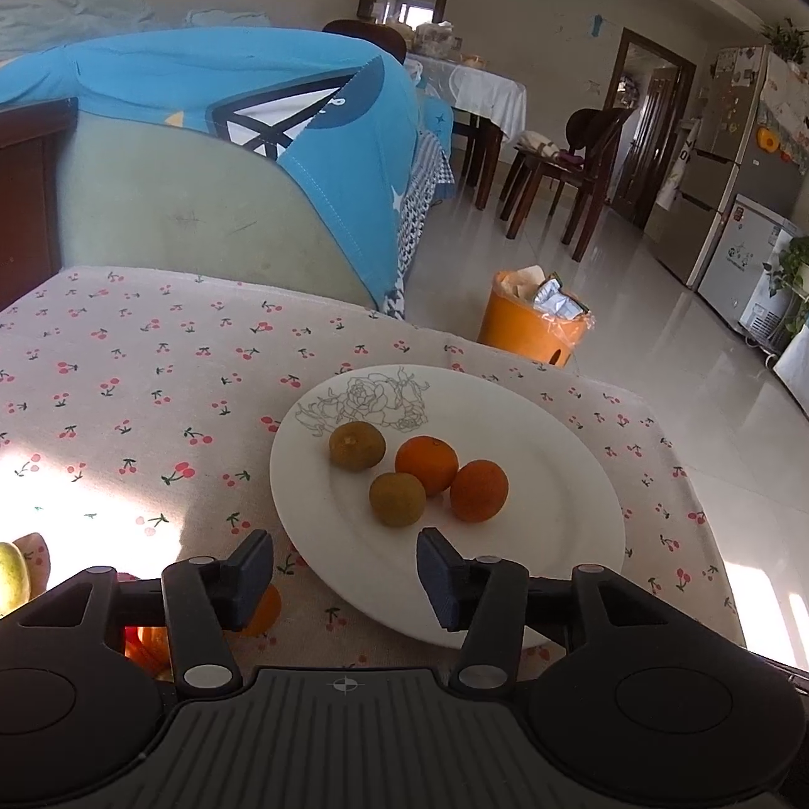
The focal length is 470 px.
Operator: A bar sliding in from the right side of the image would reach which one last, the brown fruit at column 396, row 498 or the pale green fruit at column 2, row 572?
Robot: The pale green fruit
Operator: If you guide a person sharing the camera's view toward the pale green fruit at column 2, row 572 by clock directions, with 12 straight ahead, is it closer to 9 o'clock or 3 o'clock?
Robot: 9 o'clock
